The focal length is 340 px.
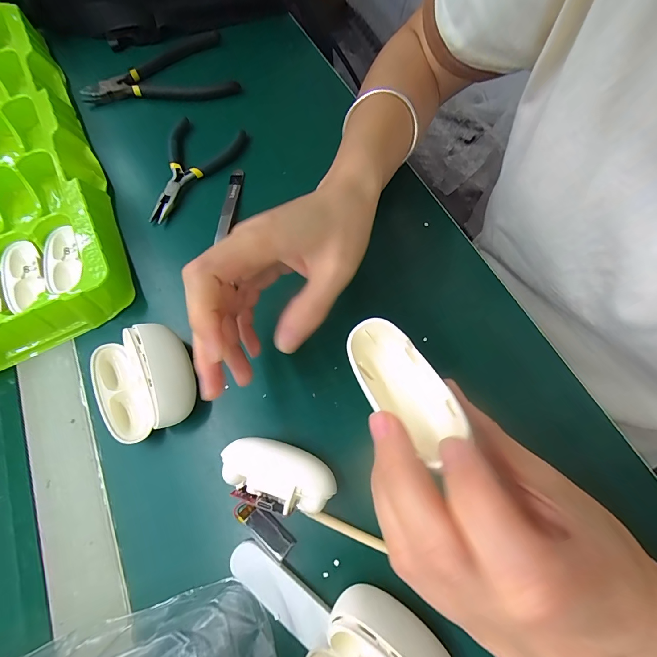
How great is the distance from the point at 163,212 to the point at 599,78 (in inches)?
11.37

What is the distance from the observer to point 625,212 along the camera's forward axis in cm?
18.0

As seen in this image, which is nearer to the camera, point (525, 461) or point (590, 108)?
point (525, 461)

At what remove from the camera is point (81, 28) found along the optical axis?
1.316 feet

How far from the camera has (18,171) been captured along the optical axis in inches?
11.04

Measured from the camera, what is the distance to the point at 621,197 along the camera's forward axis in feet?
0.586

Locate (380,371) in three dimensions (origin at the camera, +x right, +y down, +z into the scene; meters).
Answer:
(0.025, 0.020, 0.160)

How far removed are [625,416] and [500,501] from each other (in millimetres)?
281

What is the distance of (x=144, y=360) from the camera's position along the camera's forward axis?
203mm

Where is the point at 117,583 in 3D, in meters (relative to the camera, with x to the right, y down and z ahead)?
(-0.115, 0.140, 0.186)

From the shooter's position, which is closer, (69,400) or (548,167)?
(548,167)

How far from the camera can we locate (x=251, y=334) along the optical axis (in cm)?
21.2

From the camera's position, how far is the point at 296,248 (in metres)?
0.168

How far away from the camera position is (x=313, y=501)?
0.598 feet

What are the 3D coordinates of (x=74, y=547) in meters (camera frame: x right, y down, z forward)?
(-0.146, 0.126, 0.196)

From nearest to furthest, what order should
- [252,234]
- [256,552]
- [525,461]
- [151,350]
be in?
[525,461] < [252,234] < [256,552] < [151,350]

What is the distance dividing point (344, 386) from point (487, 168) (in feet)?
2.996

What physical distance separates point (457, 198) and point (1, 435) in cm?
103.8

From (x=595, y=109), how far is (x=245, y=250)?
18.4cm

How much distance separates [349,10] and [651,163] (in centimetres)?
197.8

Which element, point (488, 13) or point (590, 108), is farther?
point (488, 13)

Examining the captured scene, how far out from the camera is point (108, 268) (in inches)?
9.13

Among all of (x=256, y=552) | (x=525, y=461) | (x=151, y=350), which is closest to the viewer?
(x=525, y=461)
